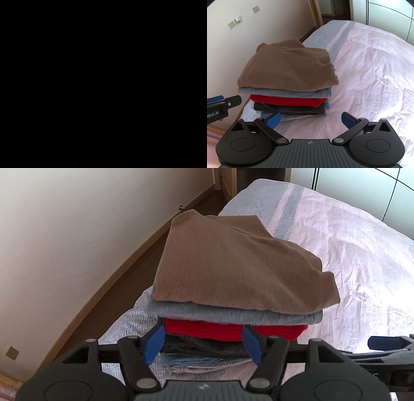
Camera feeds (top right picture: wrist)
Checking the spot at pixel (x=300, y=31) against the bed seen at (x=368, y=64), the one with less depth is the bed seen at (x=368, y=64).
Straight-line distance, the bed seen at (x=368, y=64) to the spot at pixel (x=338, y=80): 0.234 meters.
A straight line from the spot at pixel (x=387, y=58) to the spot at pixel (x=300, y=31) would be 1.471 meters long.
The spot at pixel (x=346, y=36) is at a depth of 0.644 meters.
Between the spot at pixel (x=321, y=35) and the spot at pixel (x=359, y=95), the one that lies farther from the camera is the spot at pixel (x=321, y=35).
From the viewpoint of this photo, the spot at pixel (x=338, y=80) is 0.491 meters away.
The actual distance between the spot at pixel (x=321, y=35) and the spot at pixel (x=359, y=95) is close to 0.547 meters.
